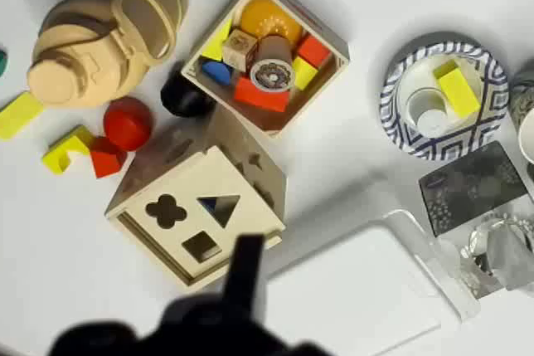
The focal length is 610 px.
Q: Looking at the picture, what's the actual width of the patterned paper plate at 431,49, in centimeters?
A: 15.3 cm
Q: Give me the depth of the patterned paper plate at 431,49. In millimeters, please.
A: 700 mm
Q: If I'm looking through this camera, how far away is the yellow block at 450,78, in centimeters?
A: 71.3 cm
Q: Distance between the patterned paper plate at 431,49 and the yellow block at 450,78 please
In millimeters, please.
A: 42 mm
